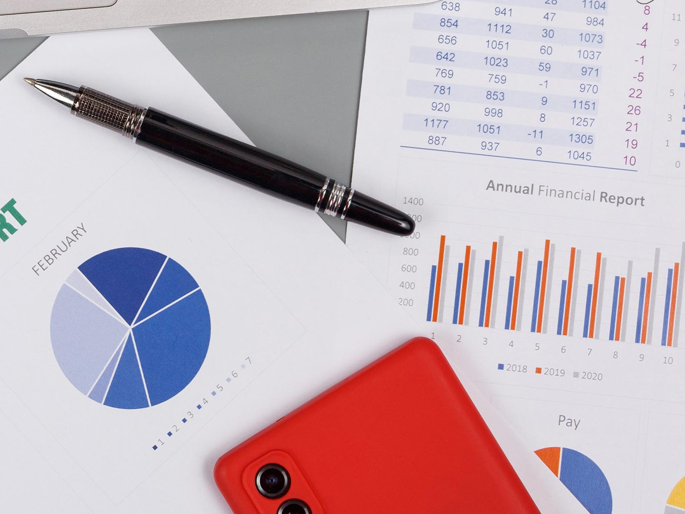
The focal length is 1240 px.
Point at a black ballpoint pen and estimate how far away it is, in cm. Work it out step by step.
Position in the image: (227, 158)
Opposite edges: (27, 80), (413, 228)
Span in the image = √((413 − 27)² + (228 − 80)²) = 413 px
Actual span ≈ 12.7 cm
Distance from the camera = focal length × actual span ÷ span in the image = 1240 × 12.7 ÷ 413 = 38.1 cm
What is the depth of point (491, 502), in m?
0.375
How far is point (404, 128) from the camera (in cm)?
39.5
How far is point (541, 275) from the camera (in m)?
0.391
